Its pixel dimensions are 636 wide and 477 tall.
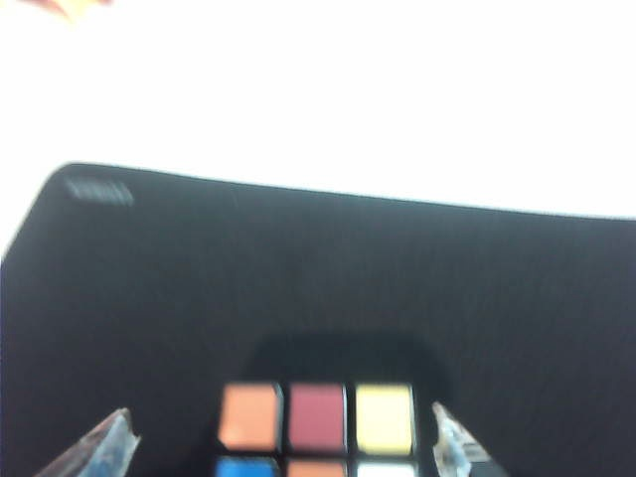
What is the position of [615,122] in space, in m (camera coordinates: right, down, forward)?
(0.156, -0.061, 0.243)

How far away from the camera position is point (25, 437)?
190 mm

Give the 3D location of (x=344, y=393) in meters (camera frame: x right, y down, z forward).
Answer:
(0.006, 0.046, 0.134)

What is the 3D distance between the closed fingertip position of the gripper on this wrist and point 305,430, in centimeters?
3.9

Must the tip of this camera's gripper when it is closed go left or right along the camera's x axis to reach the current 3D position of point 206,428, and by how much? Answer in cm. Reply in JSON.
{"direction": "left", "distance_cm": 3.9}

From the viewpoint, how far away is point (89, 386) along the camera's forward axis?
19.8cm

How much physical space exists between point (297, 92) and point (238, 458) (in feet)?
0.68

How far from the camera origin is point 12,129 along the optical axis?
0.28 meters

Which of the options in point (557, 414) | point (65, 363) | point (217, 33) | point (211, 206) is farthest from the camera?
point (217, 33)

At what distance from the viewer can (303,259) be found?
0.714ft

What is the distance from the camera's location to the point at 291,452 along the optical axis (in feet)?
0.42

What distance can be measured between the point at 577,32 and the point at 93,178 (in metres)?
0.30

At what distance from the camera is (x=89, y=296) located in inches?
8.58

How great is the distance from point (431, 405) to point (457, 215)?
91mm

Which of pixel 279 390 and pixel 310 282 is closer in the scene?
pixel 279 390

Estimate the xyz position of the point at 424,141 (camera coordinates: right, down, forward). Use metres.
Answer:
(0.055, -0.052, 0.248)

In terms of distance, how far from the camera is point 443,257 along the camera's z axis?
0.21 m

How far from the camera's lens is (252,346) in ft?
0.66

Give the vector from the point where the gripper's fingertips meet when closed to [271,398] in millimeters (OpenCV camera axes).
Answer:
(-6, 11, 39)

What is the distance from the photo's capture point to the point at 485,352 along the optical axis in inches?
7.52

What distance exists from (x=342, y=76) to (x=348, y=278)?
5.28 inches

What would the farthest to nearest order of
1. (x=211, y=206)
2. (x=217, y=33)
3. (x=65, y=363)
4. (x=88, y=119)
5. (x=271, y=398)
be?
(x=217, y=33) > (x=88, y=119) > (x=211, y=206) > (x=65, y=363) > (x=271, y=398)

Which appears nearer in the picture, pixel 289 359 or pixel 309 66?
pixel 289 359

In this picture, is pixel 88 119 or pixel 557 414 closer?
pixel 557 414

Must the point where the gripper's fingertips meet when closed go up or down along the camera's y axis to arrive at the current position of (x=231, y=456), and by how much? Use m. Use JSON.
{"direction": "down", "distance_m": 0.025}

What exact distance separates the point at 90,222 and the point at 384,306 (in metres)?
0.16

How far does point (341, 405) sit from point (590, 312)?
0.419 feet
